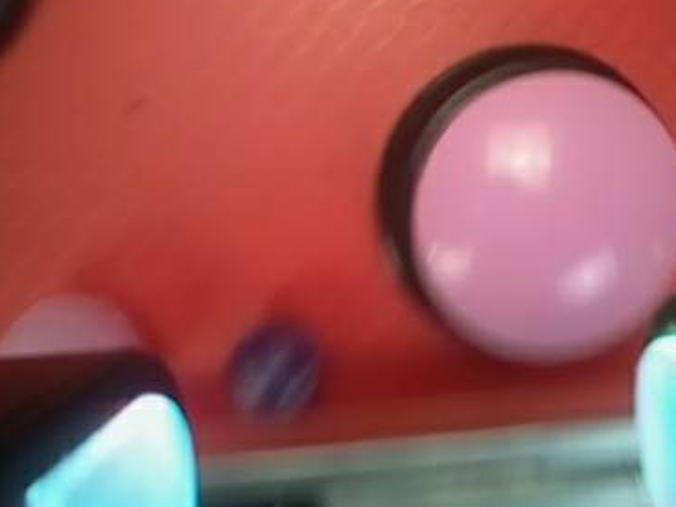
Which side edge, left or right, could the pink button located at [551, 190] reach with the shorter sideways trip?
right

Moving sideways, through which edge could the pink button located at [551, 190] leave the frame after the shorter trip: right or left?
right

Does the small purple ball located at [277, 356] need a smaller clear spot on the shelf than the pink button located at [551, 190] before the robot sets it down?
yes

